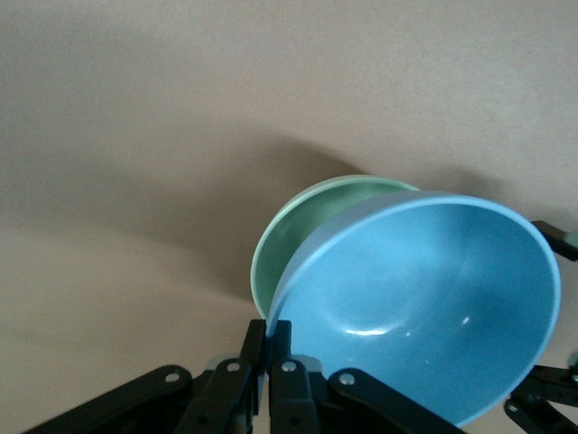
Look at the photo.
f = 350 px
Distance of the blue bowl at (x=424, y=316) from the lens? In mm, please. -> approximately 202 millimeters
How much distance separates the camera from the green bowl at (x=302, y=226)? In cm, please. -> approximately 24 centimeters
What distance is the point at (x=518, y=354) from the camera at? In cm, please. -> approximately 17 centimeters
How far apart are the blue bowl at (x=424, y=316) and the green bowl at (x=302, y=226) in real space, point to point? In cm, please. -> approximately 10 centimeters
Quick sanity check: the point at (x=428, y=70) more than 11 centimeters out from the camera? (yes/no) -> yes
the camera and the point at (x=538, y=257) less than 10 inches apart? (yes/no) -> yes
